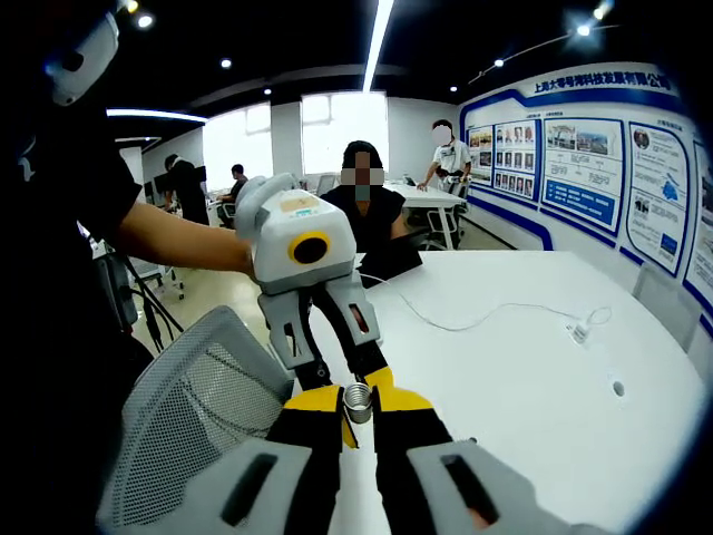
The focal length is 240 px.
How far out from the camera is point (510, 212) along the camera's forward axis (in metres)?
2.793

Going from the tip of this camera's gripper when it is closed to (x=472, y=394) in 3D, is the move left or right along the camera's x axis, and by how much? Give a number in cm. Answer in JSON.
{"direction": "right", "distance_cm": 16.5}

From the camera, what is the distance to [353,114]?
372.1 cm

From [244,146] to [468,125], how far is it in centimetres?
441.8

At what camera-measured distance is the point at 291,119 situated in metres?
3.695

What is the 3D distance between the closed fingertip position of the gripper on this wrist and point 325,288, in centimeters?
8.3

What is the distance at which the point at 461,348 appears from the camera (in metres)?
0.383

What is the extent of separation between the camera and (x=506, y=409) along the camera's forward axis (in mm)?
254

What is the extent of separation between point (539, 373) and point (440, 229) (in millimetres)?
2175

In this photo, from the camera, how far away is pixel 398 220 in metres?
1.068

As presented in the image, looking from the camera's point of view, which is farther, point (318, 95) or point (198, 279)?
point (318, 95)

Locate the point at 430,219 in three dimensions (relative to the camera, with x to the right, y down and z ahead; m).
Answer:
(0.720, -0.586, 2.303)

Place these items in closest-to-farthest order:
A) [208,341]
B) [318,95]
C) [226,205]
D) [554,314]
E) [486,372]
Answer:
[208,341]
[486,372]
[554,314]
[226,205]
[318,95]

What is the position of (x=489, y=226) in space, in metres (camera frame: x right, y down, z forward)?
(2.154, -0.819, 3.453)

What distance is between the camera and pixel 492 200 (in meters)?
3.219

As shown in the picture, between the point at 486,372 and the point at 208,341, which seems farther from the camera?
the point at 486,372

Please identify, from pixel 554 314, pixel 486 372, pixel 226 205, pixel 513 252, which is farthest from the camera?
pixel 226 205

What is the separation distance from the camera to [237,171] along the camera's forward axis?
321.9 cm

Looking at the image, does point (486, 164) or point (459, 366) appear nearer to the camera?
point (459, 366)

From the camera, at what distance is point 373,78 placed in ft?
10.664

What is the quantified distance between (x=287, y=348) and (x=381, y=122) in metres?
4.735

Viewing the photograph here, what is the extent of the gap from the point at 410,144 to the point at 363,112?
43.76 inches

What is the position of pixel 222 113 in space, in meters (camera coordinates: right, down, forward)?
(-2.917, -3.426, 3.410)

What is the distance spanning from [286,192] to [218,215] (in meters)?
3.897

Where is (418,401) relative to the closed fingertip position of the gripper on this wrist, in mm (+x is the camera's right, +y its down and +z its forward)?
(19, -10, -41)

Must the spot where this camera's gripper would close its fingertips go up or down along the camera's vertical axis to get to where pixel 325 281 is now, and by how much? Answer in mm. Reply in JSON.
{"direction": "up", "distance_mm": 57}

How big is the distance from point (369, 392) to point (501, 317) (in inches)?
18.06
